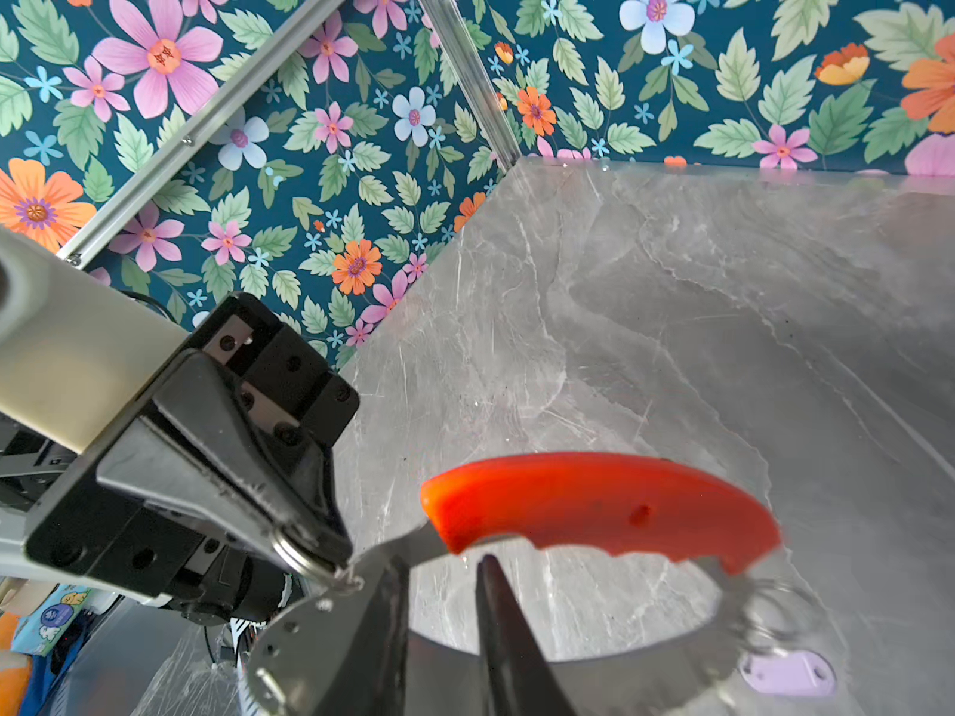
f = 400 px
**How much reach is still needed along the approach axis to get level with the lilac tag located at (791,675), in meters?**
0.077 m

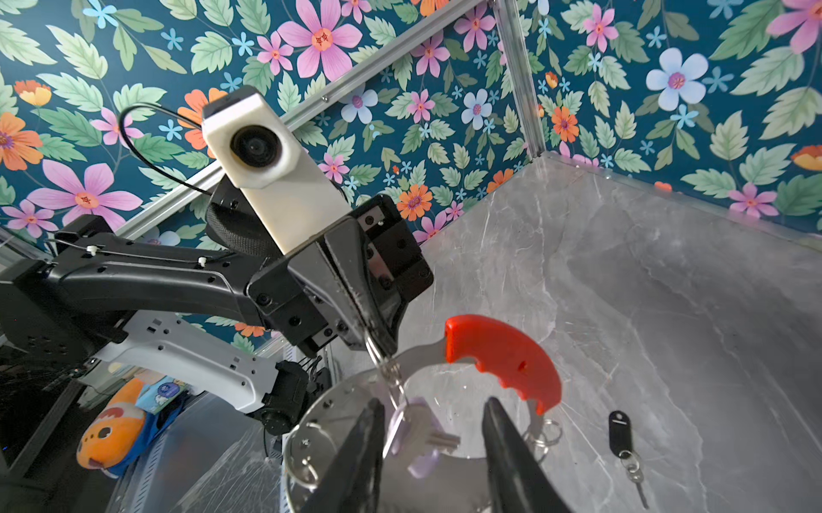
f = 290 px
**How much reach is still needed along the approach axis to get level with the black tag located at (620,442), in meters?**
0.139 m

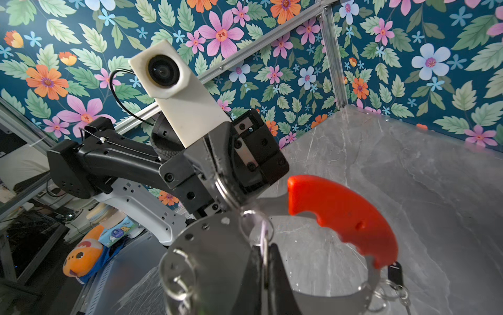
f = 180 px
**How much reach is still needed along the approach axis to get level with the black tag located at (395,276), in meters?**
0.132 m

